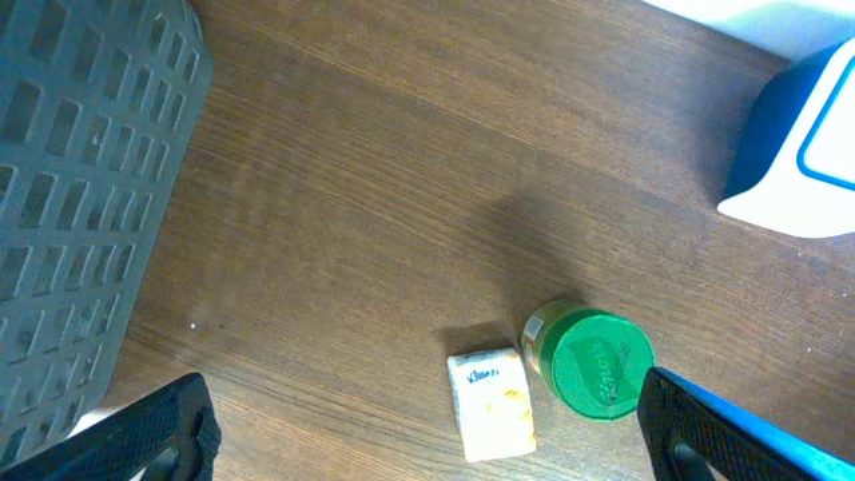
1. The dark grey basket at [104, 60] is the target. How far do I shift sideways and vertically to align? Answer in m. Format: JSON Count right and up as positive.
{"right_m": -0.163, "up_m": 0.059}
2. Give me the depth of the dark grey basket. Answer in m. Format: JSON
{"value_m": 0.217}
